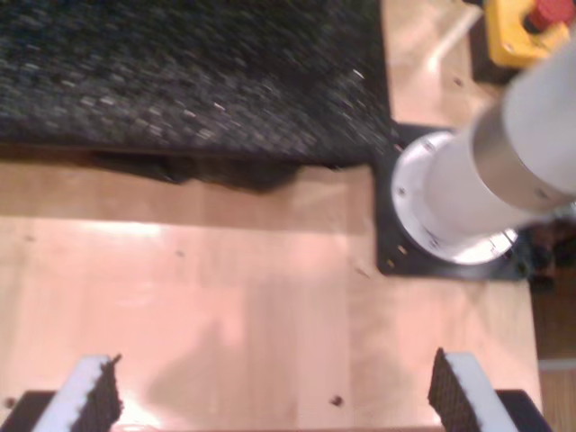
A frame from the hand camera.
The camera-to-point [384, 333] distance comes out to 46.3cm.
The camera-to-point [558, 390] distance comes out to 126.0cm.
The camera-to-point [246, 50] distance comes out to 40.5cm.
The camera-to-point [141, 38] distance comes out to 39.4cm.
